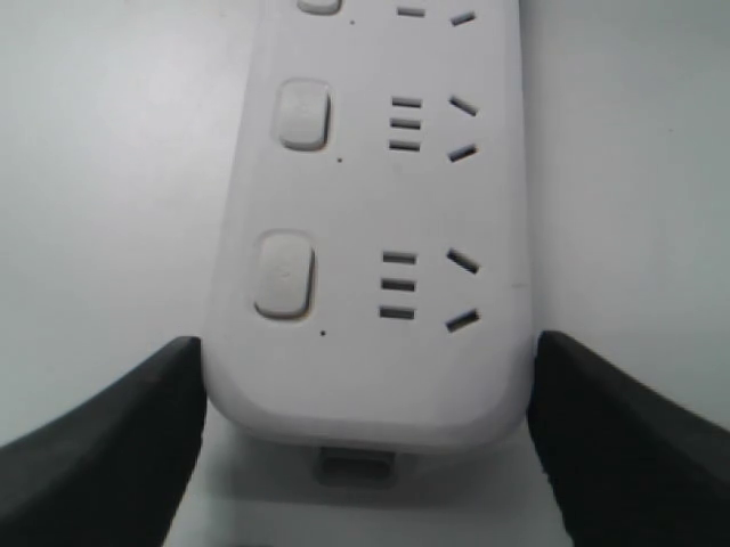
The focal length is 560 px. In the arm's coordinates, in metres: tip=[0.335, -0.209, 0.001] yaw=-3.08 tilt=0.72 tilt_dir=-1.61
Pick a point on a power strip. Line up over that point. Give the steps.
Power strip: pixel (368, 324)
Where the gripper would land: (370, 397)
Gap right in the picture ≈ -0.002 m
Gap up in the picture ≈ 0.011 m
Picture right, in the arm's axes = (cos(yaw), sin(yaw)) = (cos(-3.08), sin(-3.08)) = (-0.998, -0.062)
Picture up, in the arm's axes = (-sin(yaw), cos(yaw)) = (0.062, -0.998)
Move = gap right · picture right + gap up · picture up = -0.002 · (-0.998, -0.062) + 0.011 · (0.062, -0.998) = (0.003, -0.011) m
New position = tip + move = (0.335, -0.209) + (0.003, -0.011) = (0.338, -0.220) m
Length of the move = √(0.003² + (-0.011)²) = 0.011 m
Lined up before the move (within 0.02 m)? 0.011 < 0.02, so yes
